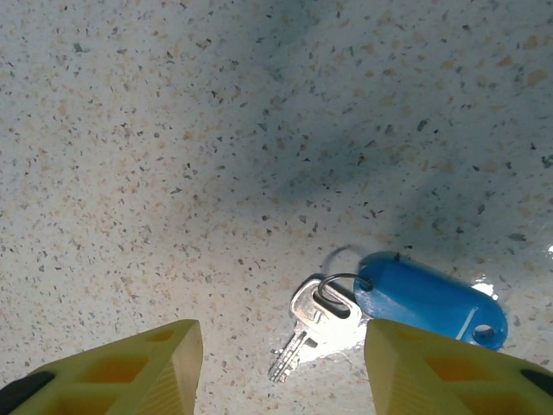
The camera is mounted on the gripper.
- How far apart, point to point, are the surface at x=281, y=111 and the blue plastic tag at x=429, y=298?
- 0.078 m
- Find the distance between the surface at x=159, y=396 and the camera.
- 0.064 m
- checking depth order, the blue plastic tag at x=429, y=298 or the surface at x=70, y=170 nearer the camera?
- The blue plastic tag at x=429, y=298
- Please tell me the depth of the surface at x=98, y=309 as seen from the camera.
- 0.166 m
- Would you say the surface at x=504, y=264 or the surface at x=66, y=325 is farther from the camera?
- The surface at x=66, y=325
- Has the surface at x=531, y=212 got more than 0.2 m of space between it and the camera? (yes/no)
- No
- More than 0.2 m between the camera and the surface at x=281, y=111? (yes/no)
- No
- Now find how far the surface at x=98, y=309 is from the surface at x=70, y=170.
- 0.069 m
